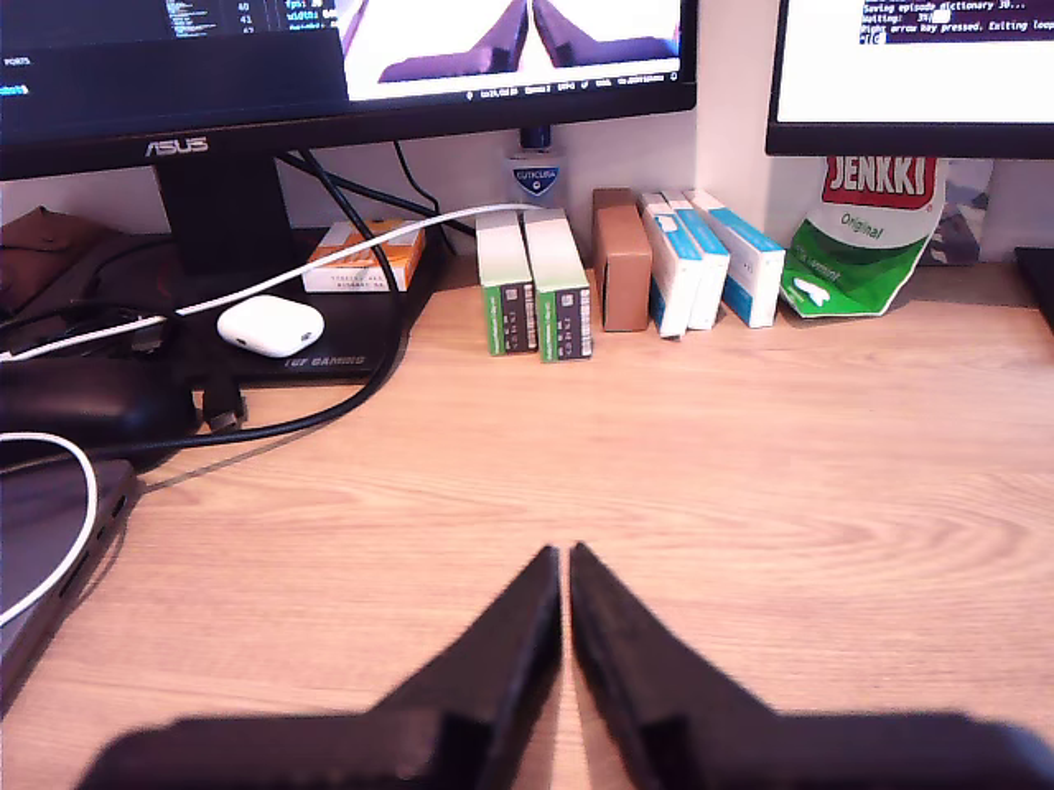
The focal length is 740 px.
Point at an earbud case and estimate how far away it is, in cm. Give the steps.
Position in the image: (272, 323)
Opposite edges: (222, 314), (316, 338)
Apparent size = √((316 − 222)² + (338 − 314)²) = 97 px
True size ≈ 6.1 cm
Depth = focal length × true size / apparent size = 740 × 6.1 / 97 = 46.5 cm
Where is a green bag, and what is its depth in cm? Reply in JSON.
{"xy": [857, 247], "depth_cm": 52.4}
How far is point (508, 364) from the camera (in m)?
0.457
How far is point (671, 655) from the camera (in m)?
0.090
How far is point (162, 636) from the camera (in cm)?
28.6
